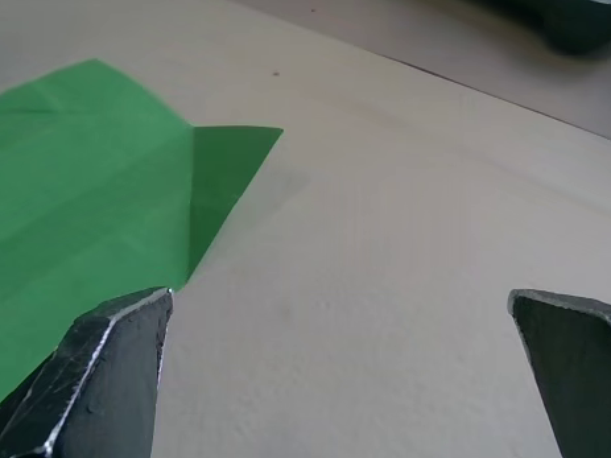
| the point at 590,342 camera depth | 7.5cm. |
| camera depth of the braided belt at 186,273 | No braided belt in view. |
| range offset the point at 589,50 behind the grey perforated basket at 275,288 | Not in view. |
